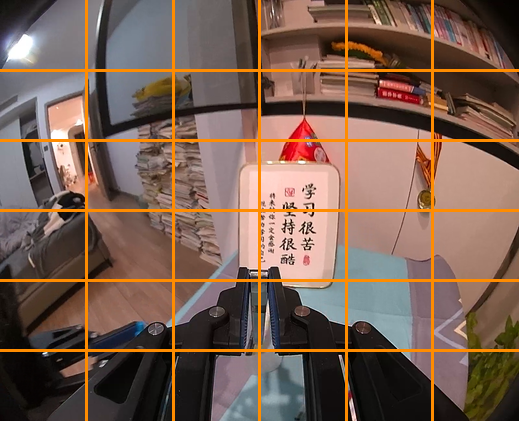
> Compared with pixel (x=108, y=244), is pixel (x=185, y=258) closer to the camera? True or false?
True.
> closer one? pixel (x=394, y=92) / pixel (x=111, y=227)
pixel (x=394, y=92)
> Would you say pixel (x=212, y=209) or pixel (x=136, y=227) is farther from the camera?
pixel (x=136, y=227)
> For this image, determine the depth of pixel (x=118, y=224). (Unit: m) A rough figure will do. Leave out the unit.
1.8
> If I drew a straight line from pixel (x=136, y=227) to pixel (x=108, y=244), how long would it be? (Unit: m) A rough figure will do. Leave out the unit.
0.3
